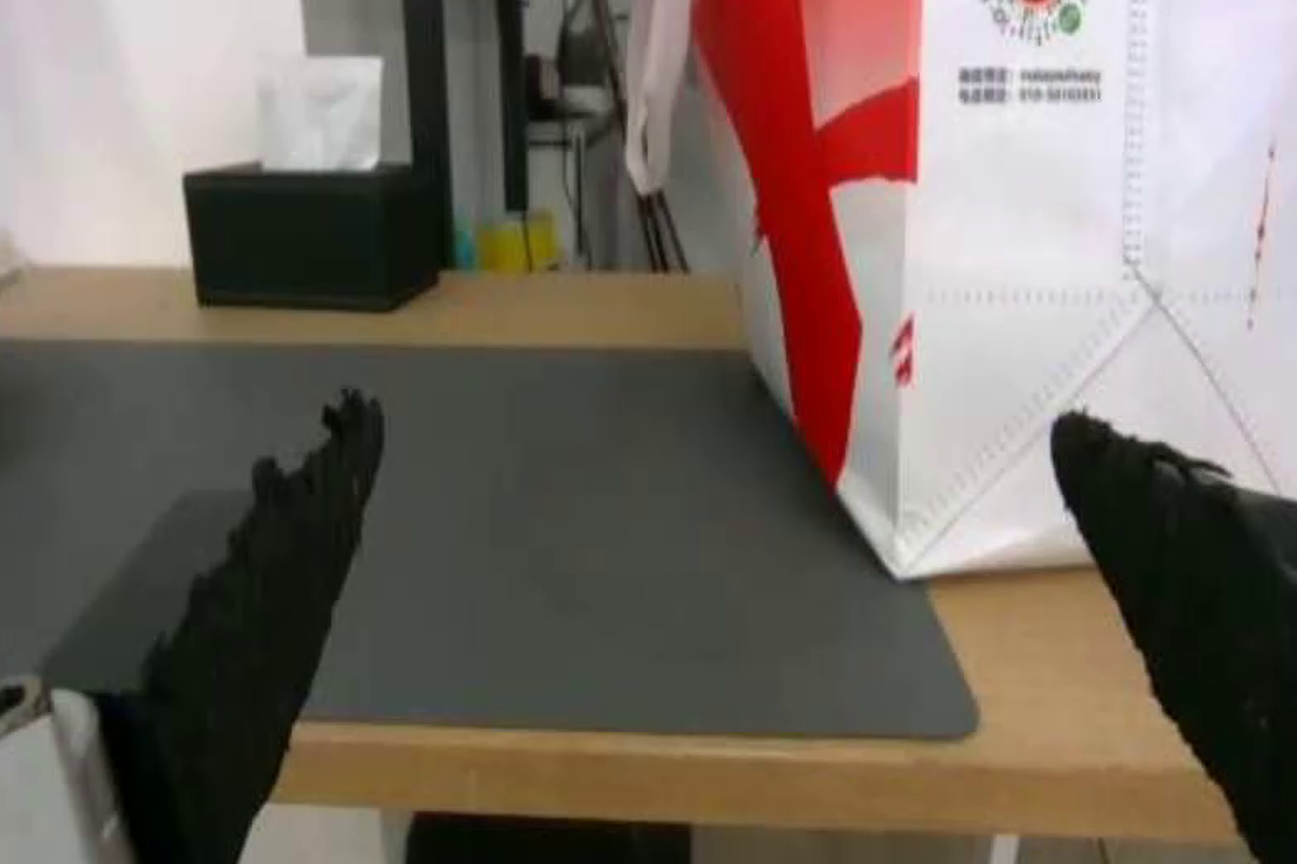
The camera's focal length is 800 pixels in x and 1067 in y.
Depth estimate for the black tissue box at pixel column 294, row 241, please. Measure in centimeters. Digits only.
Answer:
73.1
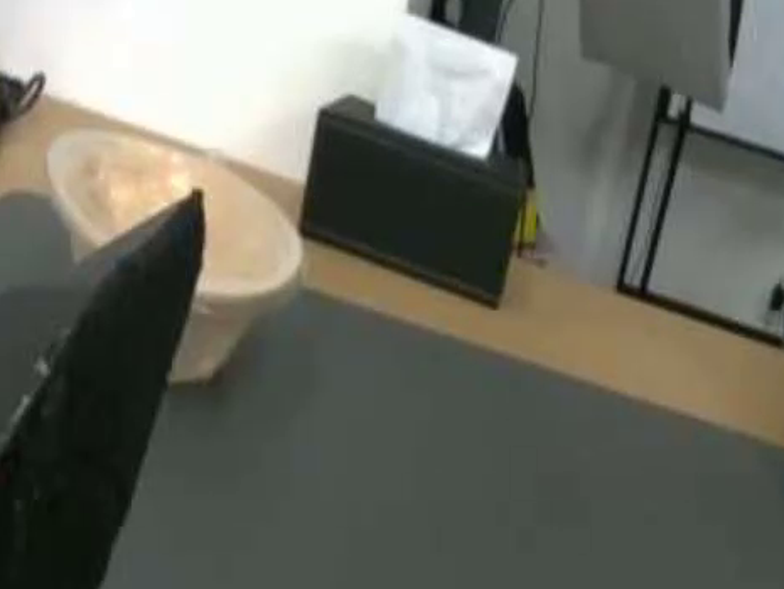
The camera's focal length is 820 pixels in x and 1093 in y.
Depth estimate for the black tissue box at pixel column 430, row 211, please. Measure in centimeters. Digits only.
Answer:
74.7
